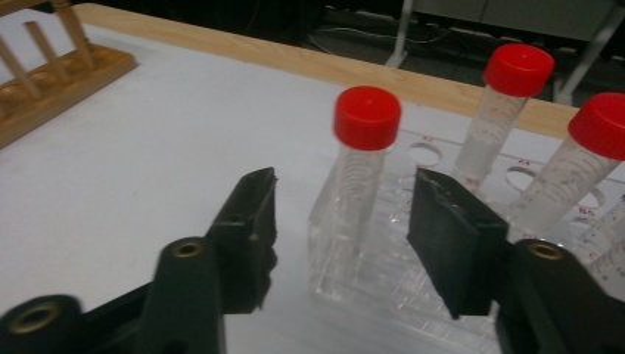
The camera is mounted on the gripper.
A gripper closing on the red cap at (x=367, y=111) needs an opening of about 1.9 cm.
